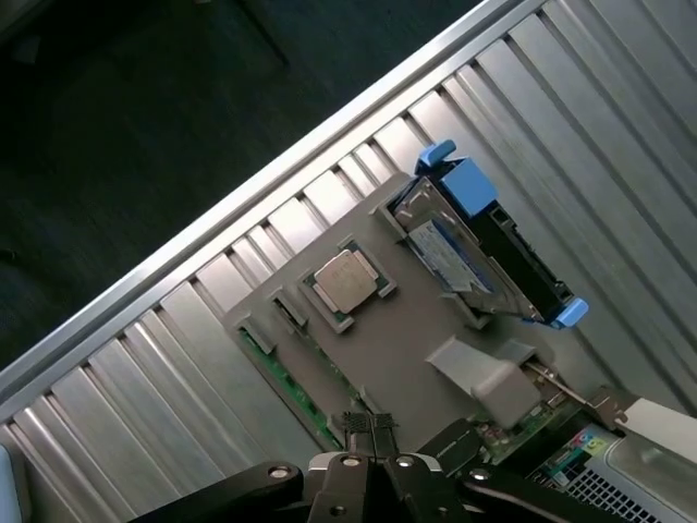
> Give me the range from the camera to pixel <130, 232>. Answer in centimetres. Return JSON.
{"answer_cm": 120.1}
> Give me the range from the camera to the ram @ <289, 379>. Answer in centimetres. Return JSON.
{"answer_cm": 35.5}
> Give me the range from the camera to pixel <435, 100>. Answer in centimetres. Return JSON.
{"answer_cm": 38.7}
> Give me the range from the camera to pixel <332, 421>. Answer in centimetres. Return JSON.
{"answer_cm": 35.5}
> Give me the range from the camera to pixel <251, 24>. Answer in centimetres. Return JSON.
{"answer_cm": 125.1}
